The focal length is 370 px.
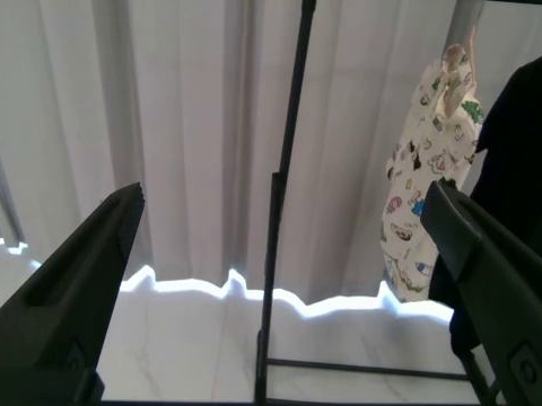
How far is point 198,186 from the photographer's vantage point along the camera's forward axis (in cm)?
120.0

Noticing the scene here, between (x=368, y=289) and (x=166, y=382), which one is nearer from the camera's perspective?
(x=166, y=382)

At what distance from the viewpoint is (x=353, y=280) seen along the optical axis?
4.662 ft

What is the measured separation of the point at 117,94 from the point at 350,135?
68.7cm

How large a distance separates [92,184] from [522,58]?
1.291m

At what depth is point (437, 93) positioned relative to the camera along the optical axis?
0.668m

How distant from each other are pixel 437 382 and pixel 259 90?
1.116m

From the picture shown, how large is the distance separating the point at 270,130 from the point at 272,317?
68.8 centimetres

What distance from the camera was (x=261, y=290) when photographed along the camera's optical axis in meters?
1.387

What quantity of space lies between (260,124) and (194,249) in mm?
541

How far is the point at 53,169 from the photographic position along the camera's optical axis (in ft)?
3.712

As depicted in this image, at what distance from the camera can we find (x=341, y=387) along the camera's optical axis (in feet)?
3.930

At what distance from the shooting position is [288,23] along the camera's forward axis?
94.4 cm

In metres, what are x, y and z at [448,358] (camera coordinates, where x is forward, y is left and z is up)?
(1.315, -0.629, -0.551)

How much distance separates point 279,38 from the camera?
0.962 m

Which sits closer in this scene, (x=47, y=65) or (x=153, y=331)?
(x=47, y=65)

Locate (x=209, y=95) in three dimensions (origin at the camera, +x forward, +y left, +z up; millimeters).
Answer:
(1048, 177, 310)

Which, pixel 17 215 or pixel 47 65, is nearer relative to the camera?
pixel 47 65

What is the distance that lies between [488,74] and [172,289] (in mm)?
1236

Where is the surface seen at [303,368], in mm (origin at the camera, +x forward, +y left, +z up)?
(1227, -107, -555)

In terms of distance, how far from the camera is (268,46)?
38.37 inches
